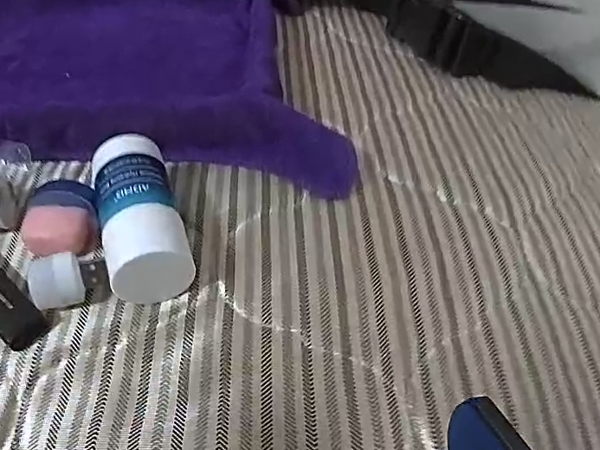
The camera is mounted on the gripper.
Prompt: If the towel at (60,64) were pushed sideways toward the image's nearest edge, would it go right or left?
Response: Left.

Prompt: If I flick the white bottle at (151,263) sideways toward whichever left-or-right border of the image is farthest, does it go right or left?
Response: Right.

